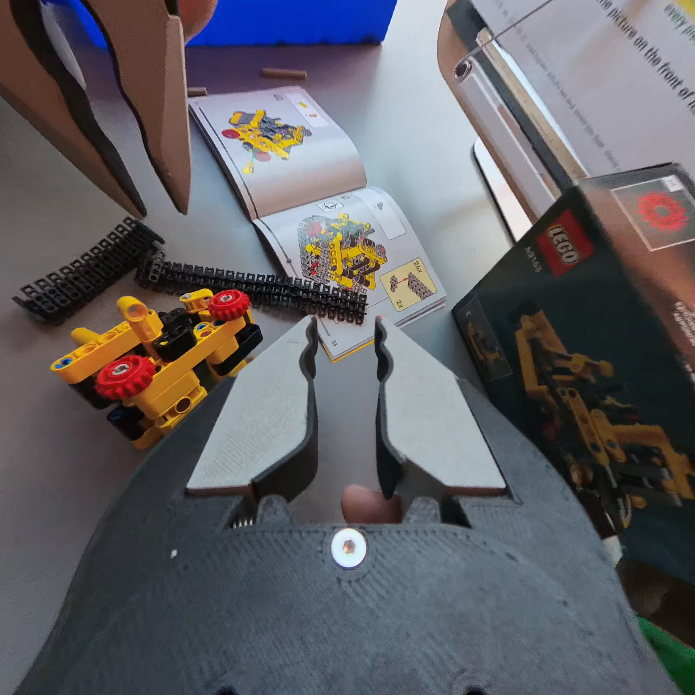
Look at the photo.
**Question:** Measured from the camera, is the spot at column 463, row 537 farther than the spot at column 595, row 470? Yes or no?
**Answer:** no

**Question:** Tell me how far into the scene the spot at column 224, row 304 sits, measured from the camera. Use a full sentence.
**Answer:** From where the picture was taken, the spot at column 224, row 304 is about 127 mm away.

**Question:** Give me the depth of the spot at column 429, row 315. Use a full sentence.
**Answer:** The distance between the camera and the spot at column 429, row 315 comes out to 217 mm.

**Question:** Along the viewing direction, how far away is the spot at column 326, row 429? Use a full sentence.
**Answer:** The scene depth at the spot at column 326, row 429 is 176 mm.

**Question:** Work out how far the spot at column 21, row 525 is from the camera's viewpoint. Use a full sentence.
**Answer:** The distance between the camera and the spot at column 21, row 525 comes out to 134 mm.

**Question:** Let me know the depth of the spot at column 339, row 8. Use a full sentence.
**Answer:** The camera sees the spot at column 339, row 8 at a depth of 267 mm.

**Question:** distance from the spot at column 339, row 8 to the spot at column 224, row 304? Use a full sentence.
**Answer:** The direct distance between the spot at column 339, row 8 and the spot at column 224, row 304 works out to 326 mm.

